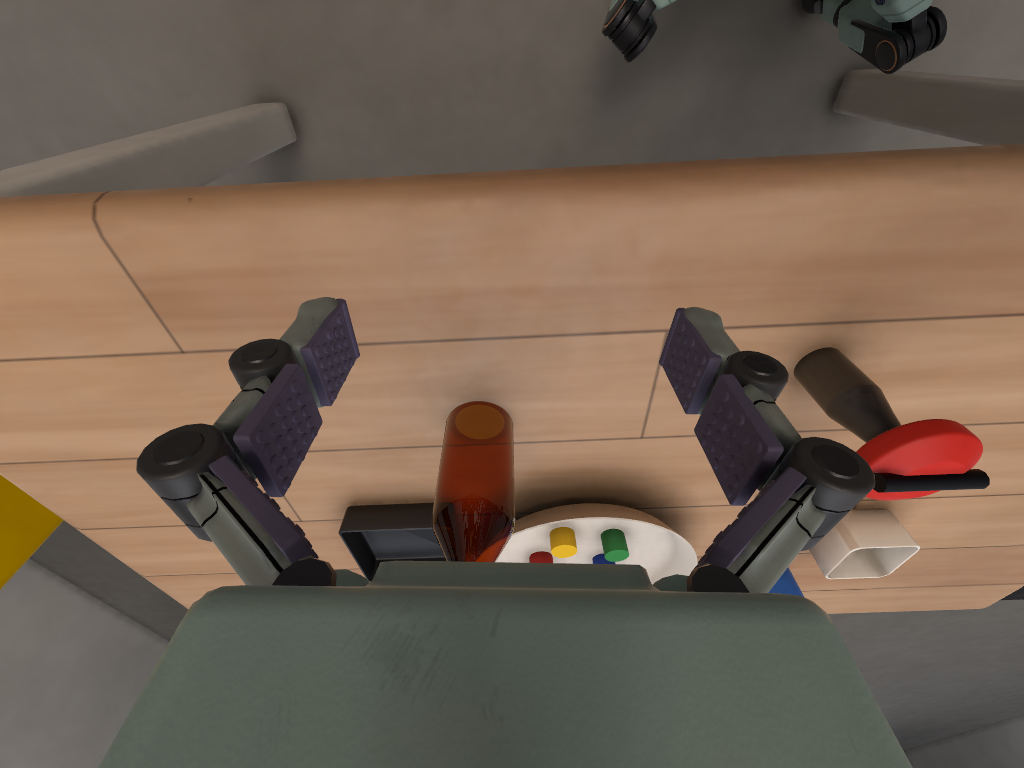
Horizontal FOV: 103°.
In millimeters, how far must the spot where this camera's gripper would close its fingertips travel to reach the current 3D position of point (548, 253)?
146

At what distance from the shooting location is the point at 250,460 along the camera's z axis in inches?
3.53

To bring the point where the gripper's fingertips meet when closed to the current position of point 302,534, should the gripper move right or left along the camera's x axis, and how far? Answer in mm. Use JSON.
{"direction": "left", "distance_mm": 37}

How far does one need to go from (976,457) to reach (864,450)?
0.183ft

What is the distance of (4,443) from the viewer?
37.7 centimetres

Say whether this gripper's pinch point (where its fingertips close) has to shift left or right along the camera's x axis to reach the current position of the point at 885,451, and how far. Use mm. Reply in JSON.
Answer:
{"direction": "right", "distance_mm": 221}

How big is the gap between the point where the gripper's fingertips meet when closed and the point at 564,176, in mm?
157

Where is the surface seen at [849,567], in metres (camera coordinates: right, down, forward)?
(0.403, 0.219, 0.485)

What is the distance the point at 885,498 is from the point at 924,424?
0.06 metres

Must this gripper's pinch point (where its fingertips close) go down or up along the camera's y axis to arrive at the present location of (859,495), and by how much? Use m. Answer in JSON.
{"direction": "down", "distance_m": 0.040}

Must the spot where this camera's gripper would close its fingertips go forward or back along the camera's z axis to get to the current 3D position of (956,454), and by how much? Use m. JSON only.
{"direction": "forward", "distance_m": 0.093}

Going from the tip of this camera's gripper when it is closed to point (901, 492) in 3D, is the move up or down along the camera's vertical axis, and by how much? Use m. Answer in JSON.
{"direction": "down", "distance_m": 0.086}

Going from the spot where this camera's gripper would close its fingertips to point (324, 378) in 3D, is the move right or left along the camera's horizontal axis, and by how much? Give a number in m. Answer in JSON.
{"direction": "left", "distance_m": 0.054}

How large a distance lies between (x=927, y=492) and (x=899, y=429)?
0.05 m

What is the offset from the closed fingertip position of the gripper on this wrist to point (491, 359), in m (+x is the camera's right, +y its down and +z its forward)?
(-0.016, -0.001, 0.183)

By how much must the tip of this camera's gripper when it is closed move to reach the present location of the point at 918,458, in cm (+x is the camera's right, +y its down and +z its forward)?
(23.5, 6.1, 9.6)

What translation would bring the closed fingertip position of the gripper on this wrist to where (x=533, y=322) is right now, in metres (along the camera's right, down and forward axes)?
(0.016, -0.027, 0.161)

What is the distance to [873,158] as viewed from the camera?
0.24 m

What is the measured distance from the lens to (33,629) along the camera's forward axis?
203.8cm

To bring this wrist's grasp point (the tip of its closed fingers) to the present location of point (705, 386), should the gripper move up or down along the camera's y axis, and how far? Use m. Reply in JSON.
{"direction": "down", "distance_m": 0.019}
